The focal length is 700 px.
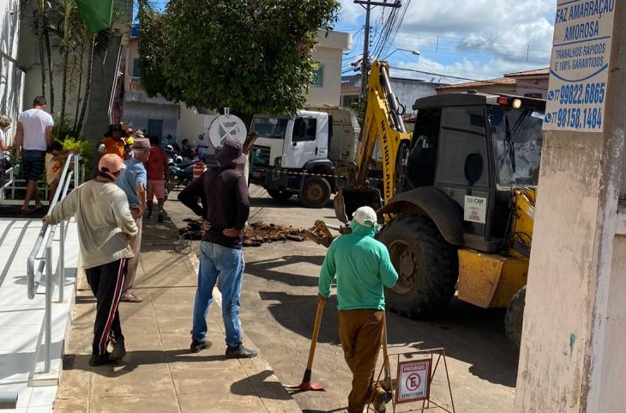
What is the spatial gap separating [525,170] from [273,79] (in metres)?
6.55

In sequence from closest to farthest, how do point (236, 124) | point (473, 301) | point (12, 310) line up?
point (12, 310), point (473, 301), point (236, 124)

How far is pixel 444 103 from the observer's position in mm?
8229

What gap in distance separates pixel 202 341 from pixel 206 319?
58cm

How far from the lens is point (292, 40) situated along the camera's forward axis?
1316 cm

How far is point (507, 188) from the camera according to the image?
24.6 ft

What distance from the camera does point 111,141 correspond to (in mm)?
9721

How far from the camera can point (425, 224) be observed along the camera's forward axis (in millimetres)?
8094

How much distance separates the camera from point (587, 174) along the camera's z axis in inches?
125

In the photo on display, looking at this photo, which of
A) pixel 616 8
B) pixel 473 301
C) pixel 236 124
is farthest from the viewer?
pixel 236 124

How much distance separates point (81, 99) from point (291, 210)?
19.8 feet

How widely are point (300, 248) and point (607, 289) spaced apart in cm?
958

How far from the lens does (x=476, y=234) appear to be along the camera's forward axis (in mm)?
7639

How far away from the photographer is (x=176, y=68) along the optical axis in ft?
43.8

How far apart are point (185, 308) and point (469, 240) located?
3.15 meters

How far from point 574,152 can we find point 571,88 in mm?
314

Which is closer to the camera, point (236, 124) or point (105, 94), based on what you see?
point (236, 124)

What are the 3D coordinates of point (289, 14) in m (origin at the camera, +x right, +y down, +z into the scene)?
(-0.44, -3.58, 12.98)

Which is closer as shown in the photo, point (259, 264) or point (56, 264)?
point (56, 264)

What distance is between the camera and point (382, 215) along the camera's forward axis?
31.3 ft

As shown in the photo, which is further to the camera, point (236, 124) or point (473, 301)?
point (236, 124)

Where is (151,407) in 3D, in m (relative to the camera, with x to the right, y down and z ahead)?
(-1.10, 1.37, 4.79)

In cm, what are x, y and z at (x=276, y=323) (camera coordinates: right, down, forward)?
(-41, 132, 796)
